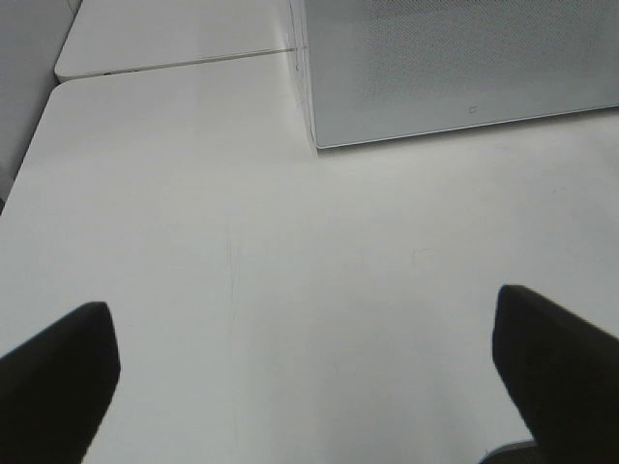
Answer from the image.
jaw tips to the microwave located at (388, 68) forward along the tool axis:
14.9 inches
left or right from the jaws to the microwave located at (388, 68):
right
